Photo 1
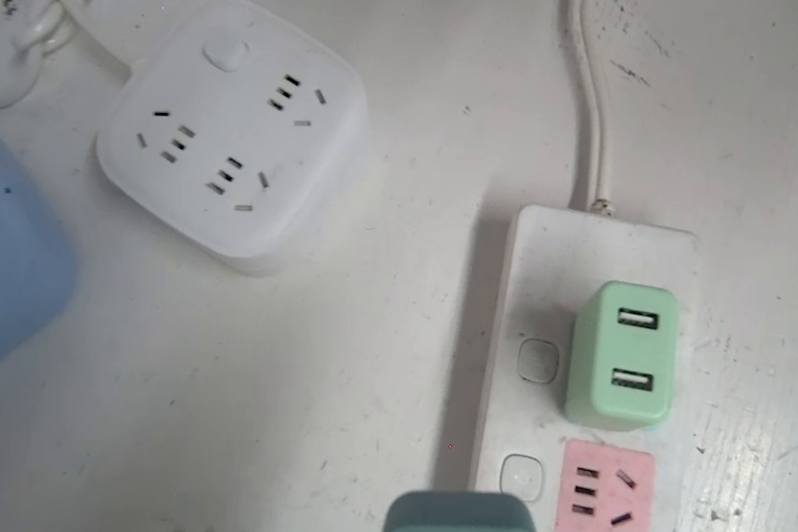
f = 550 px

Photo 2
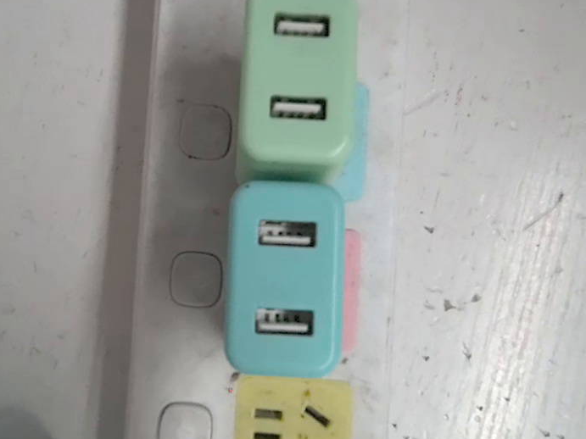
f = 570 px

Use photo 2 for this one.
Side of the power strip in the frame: left.
